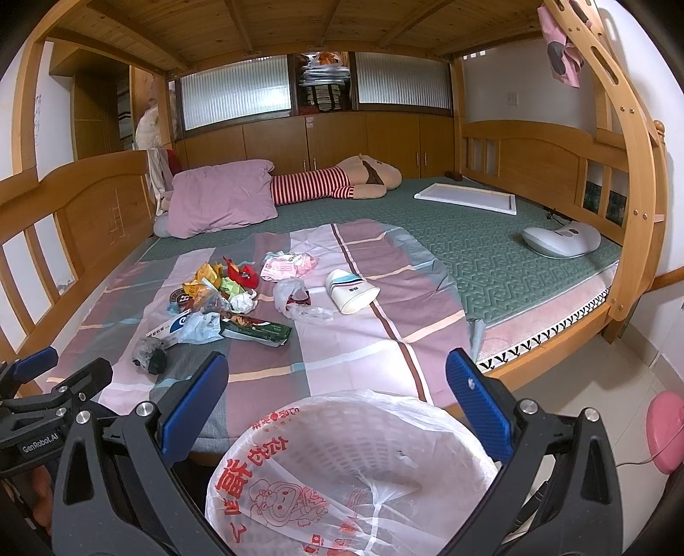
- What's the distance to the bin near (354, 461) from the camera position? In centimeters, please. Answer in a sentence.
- The distance between the lens and the bin near (354, 461) is 31.0cm.
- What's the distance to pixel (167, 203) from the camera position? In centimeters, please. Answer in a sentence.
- The distance between the lens and pixel (167, 203) is 107.5cm.
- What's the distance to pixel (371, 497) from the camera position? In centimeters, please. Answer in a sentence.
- The distance between the lens and pixel (371, 497) is 31.3cm.
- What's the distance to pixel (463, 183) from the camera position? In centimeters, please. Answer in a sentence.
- The distance between the lens and pixel (463, 183) is 148.1cm.
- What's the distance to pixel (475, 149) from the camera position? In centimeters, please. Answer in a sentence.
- The distance between the lens and pixel (475, 149) is 145.2cm.
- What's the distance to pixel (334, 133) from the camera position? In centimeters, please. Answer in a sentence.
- The distance between the lens and pixel (334, 133) is 145.2cm.
